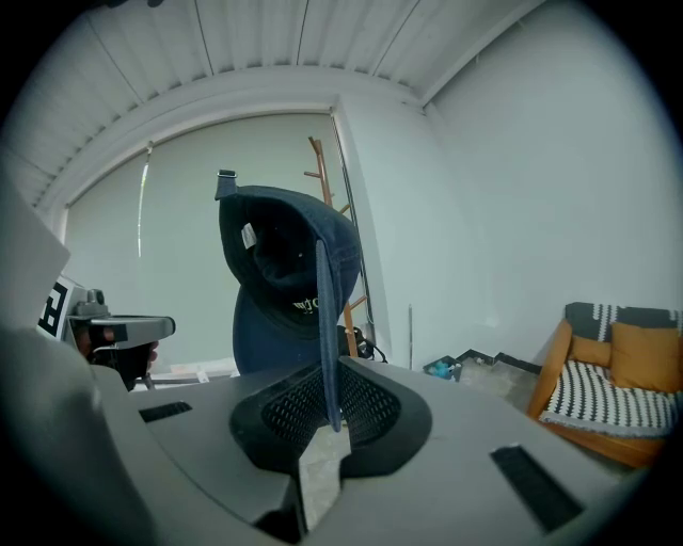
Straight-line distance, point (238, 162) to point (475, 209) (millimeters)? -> Approx. 1860 mm
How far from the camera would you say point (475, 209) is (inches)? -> Approx. 40.4 in
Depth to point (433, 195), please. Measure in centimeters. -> Approx. 107.5 cm
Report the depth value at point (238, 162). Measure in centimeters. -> Approx. 92.6 cm
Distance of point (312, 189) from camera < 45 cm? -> No
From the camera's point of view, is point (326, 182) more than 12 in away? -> Yes
